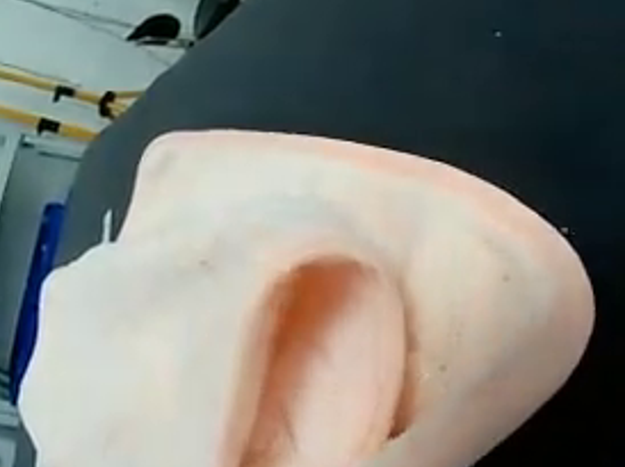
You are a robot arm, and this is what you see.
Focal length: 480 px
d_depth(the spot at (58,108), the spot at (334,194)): 1974 mm
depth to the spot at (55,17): 2140 mm
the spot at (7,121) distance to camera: 1525 mm
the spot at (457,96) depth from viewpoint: 118 mm
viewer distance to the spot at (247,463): 106 mm
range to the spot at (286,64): 201 mm
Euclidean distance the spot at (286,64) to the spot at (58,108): 2335 mm
